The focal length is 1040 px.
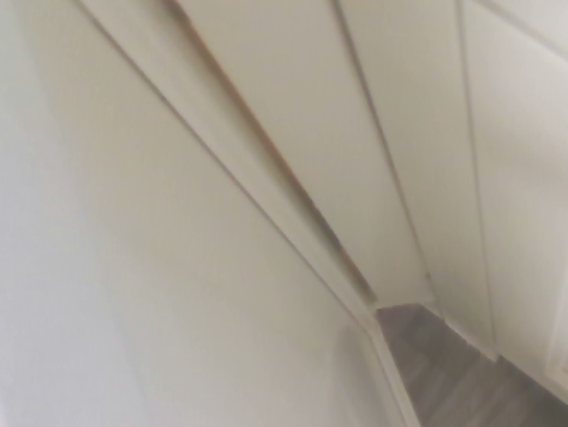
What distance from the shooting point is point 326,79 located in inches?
16.76

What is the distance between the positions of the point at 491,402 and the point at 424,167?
0.453 metres

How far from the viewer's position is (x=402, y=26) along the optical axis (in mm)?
334

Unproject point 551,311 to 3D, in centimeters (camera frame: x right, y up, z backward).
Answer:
(14.6, -5.3, -56.3)

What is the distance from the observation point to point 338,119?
0.468m

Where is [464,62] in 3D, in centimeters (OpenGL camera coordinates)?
(5.6, 4.7, -32.2)

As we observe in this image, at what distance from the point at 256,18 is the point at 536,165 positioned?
111 millimetres

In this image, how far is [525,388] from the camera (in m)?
0.875

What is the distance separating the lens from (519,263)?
1.685ft

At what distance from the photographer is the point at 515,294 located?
1.925ft

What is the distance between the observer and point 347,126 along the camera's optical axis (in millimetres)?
478

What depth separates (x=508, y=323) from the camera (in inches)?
26.72

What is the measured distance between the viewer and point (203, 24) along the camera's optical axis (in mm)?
375

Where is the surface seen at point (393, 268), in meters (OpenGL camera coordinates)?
(0.081, -0.040, -0.759)

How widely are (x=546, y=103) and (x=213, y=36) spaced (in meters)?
0.135

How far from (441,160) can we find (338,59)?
2.85 inches
